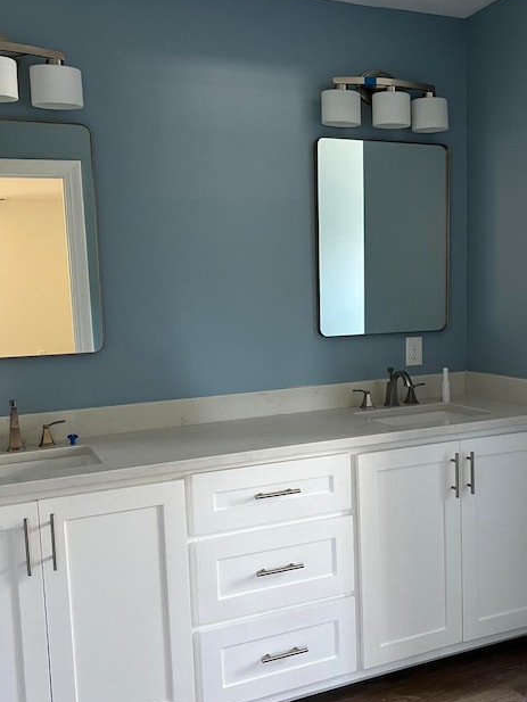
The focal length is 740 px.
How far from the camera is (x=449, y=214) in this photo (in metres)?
3.12

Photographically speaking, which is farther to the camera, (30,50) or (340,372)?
(340,372)

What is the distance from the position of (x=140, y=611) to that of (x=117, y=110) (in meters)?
1.64

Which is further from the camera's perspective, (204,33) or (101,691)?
(204,33)

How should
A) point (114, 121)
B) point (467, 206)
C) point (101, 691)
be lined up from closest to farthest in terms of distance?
point (101, 691) < point (114, 121) < point (467, 206)

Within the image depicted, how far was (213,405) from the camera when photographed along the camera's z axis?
2.74 m

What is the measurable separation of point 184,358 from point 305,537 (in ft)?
2.63

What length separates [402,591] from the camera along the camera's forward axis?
2.46 meters

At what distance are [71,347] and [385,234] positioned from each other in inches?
51.9

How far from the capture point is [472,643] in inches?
102

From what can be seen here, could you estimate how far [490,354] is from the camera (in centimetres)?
306

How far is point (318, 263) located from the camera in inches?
113

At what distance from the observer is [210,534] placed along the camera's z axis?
2.20 metres

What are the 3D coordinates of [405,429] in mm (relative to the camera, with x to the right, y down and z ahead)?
(474, 262, 2437)

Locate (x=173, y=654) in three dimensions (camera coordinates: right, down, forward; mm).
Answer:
(-263, 890, 2156)

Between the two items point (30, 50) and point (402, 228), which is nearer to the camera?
point (30, 50)

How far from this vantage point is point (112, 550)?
2.09 meters

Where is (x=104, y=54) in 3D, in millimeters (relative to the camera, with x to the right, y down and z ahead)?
(-540, -1008, 2545)

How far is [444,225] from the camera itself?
311 cm

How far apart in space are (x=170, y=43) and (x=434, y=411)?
1698mm

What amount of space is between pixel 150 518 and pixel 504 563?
1.33 metres

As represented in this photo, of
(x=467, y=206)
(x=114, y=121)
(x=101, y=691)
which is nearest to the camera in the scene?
(x=101, y=691)

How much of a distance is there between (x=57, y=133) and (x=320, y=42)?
1.07 meters
